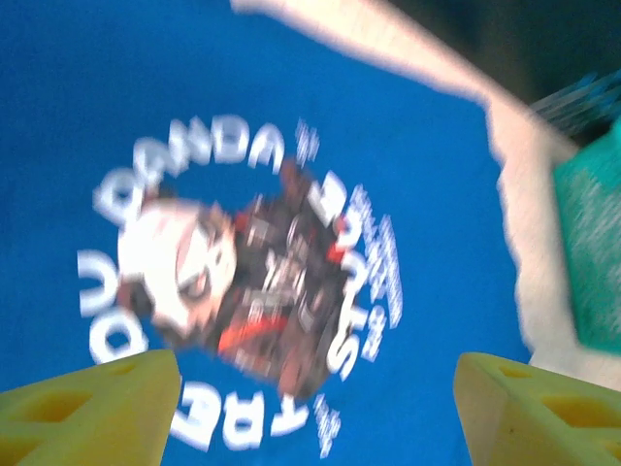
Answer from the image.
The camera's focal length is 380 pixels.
Say the depth of pixel [223, 288]. I need it in mm. Roughly is fine.
254 mm
Work out how far pixel [435, 370] is from the camera's viewpoint. I need it in mm. Roughly is fine.
347 mm
Distance between pixel [29, 275] and pixel [435, 370] please
I need it in mm. Roughly is fine.
320 mm
I'm trying to tell which is farther from the camera, pixel [82, 64] or pixel [345, 14].
pixel [345, 14]
In the actual world, pixel [223, 288] is how far from pixel [377, 285] in mm? Roughly is fine.
143 mm
Am I right that pixel [377, 285] is closer to the camera than pixel [29, 275], or not?
no
